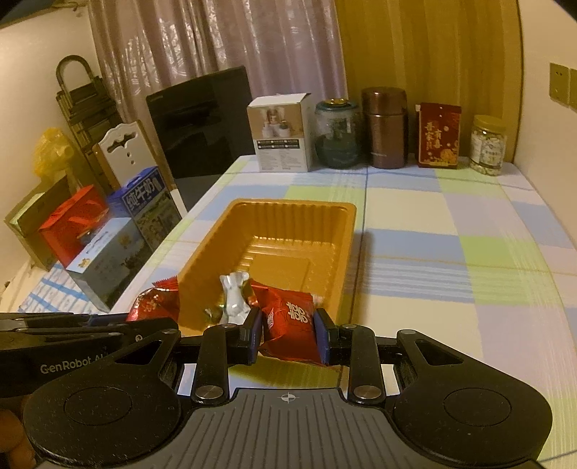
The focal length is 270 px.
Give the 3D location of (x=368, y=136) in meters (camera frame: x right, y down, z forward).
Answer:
(0.202, -0.280, 0.610)

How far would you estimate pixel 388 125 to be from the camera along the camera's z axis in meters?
0.553

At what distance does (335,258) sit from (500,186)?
0.481 metres

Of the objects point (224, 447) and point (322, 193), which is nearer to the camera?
point (224, 447)

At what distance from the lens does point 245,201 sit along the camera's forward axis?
464mm

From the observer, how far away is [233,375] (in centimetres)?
29.4

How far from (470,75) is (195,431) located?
31.91 inches

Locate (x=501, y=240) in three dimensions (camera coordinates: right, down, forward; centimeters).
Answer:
(38.7, -1.6, 37.3)

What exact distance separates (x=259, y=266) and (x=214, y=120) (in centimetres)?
64.1

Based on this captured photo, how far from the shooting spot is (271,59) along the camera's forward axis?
128.9 cm

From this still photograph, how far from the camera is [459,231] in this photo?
1.349ft

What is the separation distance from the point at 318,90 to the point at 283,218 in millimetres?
1248

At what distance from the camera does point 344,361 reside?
96mm

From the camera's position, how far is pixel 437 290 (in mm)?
334

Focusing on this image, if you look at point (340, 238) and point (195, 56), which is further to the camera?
point (195, 56)

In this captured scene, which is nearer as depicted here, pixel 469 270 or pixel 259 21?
pixel 469 270

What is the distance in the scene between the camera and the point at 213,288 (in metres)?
0.388

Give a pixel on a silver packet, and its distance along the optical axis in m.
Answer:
[234,292], 0.361 m

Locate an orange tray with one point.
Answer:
(289, 224)
